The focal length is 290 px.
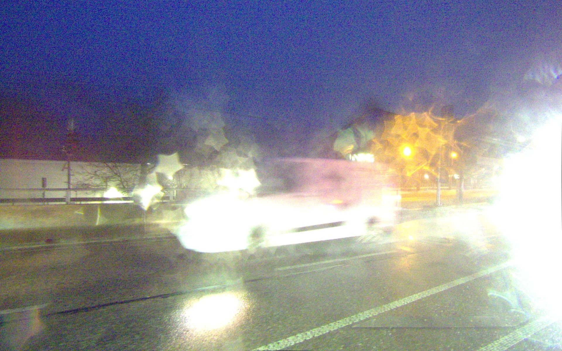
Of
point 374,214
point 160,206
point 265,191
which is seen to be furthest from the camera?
point 160,206

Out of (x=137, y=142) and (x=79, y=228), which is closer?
(x=79, y=228)

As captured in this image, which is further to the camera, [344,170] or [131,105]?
[131,105]

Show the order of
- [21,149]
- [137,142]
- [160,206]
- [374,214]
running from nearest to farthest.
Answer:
1. [374,214]
2. [160,206]
3. [137,142]
4. [21,149]

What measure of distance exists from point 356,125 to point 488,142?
33.6ft

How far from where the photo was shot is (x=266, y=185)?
5.67 m

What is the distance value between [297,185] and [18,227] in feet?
19.3

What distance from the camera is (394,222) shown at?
7113 millimetres

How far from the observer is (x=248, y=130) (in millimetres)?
31513

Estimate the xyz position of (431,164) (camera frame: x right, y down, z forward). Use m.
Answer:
(7.41, -0.62, 14.43)

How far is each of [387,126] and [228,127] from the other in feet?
53.2

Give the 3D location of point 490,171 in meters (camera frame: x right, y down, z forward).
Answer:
(43.56, -1.17, 60.60)

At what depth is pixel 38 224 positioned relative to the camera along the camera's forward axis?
613 centimetres

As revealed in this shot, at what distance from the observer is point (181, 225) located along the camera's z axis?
24.8 ft

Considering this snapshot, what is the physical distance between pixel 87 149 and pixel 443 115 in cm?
2647

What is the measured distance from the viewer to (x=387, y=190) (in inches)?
275

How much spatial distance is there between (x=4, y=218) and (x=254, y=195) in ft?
17.0

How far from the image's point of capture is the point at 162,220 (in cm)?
737

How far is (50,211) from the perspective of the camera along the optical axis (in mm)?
6284

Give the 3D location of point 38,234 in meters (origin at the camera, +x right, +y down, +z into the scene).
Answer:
(-5.20, 1.16, 6.12)

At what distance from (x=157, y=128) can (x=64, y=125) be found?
59.3 ft

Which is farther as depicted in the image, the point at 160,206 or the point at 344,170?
the point at 160,206

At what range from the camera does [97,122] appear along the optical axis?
84.9 ft
